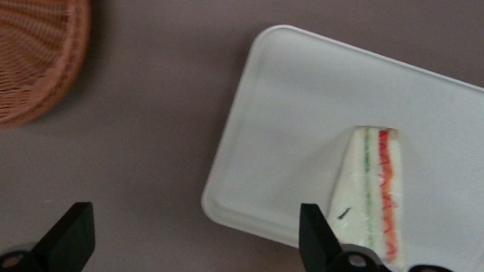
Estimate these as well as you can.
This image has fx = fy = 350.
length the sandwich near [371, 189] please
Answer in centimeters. About 12.9 centimeters.
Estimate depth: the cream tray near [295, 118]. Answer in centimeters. Depth: 40.5 centimeters.
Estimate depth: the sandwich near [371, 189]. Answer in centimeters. It's about 37.7 centimeters away.
